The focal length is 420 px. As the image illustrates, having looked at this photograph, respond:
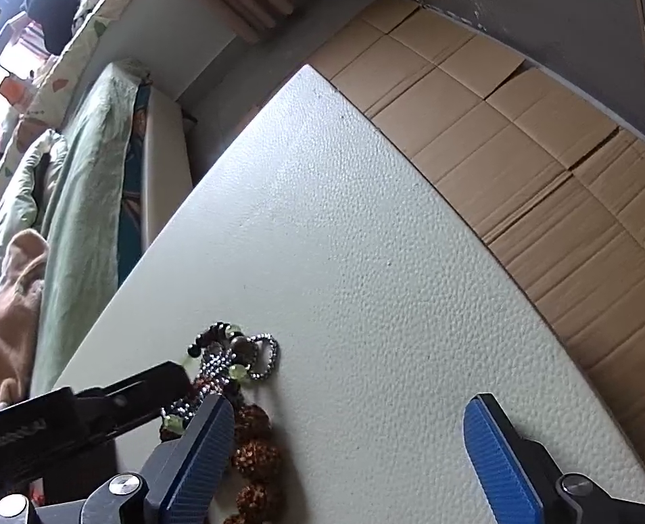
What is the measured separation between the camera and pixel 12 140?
1432 mm

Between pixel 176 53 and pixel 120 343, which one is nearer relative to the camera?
pixel 120 343

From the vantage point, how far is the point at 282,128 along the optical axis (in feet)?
0.824

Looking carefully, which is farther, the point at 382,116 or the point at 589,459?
the point at 382,116

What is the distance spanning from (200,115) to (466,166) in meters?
1.262

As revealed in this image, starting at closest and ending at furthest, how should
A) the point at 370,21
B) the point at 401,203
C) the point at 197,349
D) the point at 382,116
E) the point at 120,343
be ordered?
the point at 401,203
the point at 197,349
the point at 120,343
the point at 382,116
the point at 370,21

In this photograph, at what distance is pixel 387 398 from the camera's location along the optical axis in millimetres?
137

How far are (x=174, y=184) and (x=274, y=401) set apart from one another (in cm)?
98.9

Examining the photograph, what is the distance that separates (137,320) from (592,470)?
0.299 metres

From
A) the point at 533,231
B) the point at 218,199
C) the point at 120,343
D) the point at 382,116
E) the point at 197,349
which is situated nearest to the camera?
the point at 197,349

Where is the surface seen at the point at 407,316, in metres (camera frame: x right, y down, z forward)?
(0.030, 0.019, 0.145)

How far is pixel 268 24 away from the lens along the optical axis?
1.392 meters

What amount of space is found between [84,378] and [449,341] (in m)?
0.344

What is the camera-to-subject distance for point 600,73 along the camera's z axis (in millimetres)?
495

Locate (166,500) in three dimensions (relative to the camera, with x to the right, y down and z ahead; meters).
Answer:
(-0.033, 0.049, 0.072)

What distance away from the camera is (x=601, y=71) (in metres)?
0.489

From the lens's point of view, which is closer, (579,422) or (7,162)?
(579,422)

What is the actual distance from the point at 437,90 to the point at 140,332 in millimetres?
770

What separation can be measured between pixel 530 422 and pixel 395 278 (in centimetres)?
7.4

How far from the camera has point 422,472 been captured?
0.118m

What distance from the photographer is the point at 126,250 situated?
73.4 cm

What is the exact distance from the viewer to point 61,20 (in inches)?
53.84

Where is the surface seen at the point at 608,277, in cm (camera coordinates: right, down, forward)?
(38.6, 1.4, 46.8)
